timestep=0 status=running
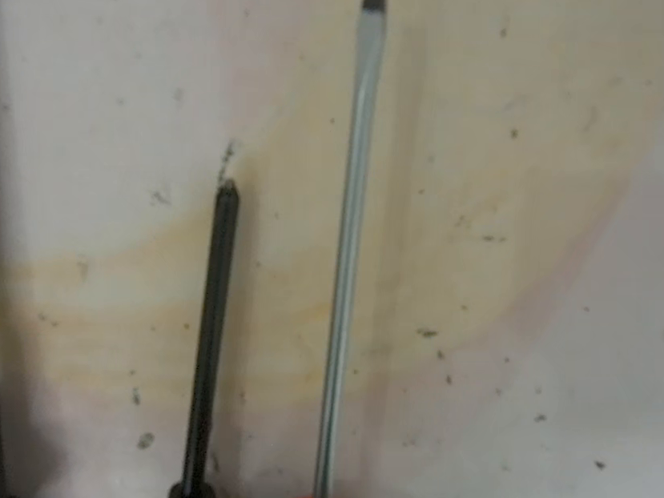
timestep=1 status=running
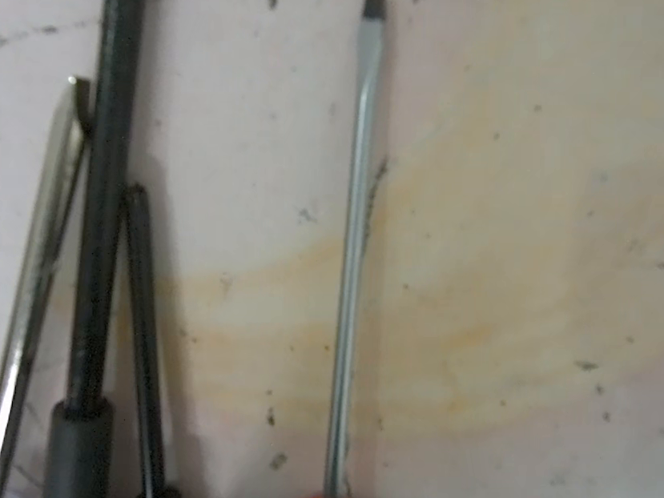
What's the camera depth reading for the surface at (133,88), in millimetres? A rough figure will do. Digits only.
75
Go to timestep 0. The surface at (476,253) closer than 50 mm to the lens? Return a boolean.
false
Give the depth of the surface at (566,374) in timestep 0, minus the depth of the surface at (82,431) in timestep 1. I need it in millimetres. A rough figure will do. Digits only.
22
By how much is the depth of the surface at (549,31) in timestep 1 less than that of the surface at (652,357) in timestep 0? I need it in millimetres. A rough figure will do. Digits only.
24
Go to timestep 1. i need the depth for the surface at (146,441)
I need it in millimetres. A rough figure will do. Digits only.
87
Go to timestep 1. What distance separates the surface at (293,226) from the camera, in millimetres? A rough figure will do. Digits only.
82
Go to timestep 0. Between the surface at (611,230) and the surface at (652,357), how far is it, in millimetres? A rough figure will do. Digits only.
25
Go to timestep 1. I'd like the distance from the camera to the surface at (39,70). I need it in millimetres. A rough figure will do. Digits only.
77
